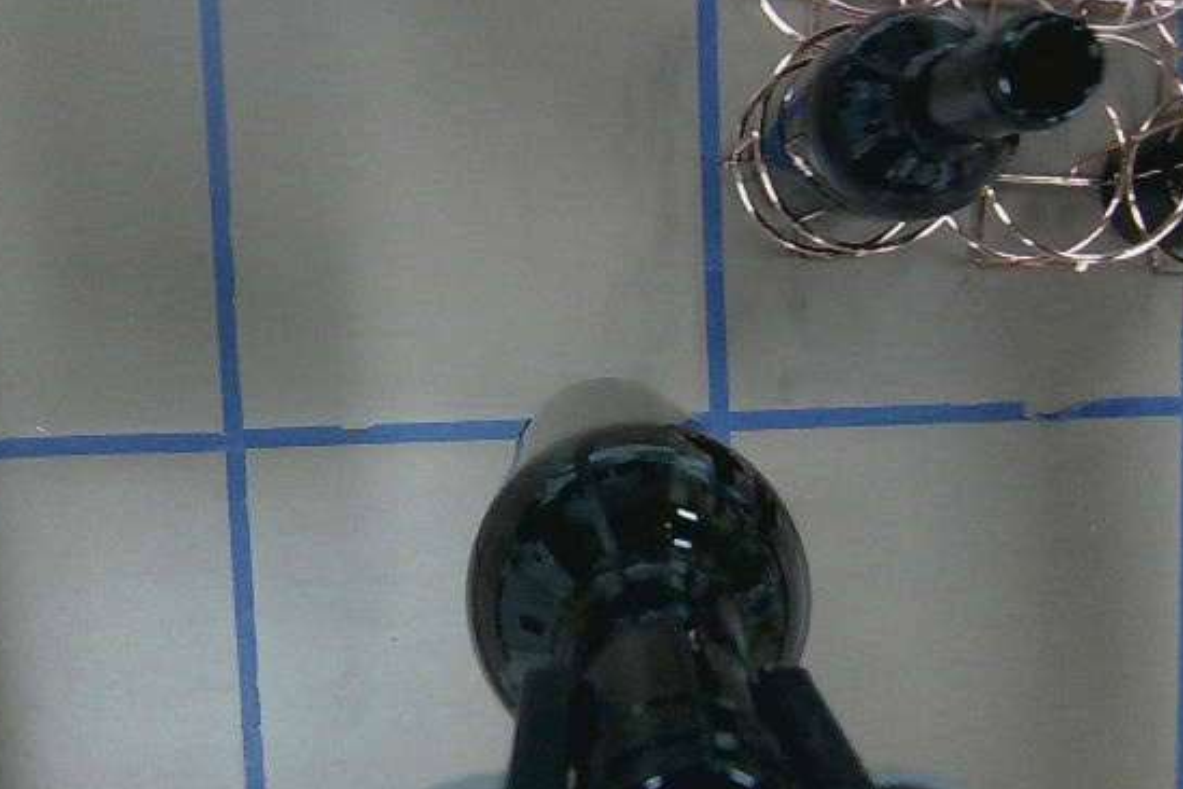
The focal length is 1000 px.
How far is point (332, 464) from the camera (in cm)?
50.0
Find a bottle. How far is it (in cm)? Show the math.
Position in the image: (916, 106)
Endpoints: (931, 9), (931, 216)
Apparent size = 216 - 9 = 207 px
Physical size ~ 6.5 cm
Depth = focal length * physical size / apparent size = 1000 * 6.5 / 207 = 31.4 cm
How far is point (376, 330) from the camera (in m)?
0.49
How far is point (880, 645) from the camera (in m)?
0.51
